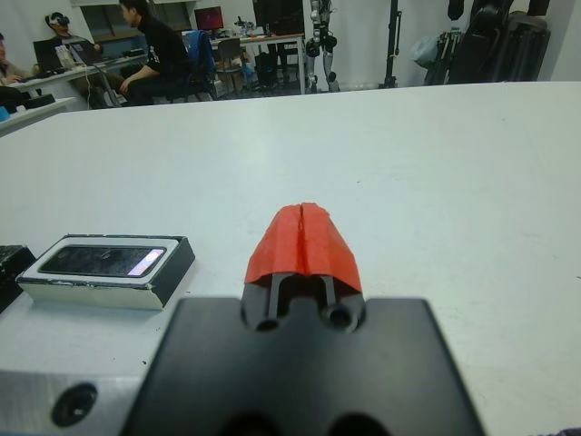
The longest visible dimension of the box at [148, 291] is 0.1 m.
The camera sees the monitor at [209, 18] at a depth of 3.2 m.
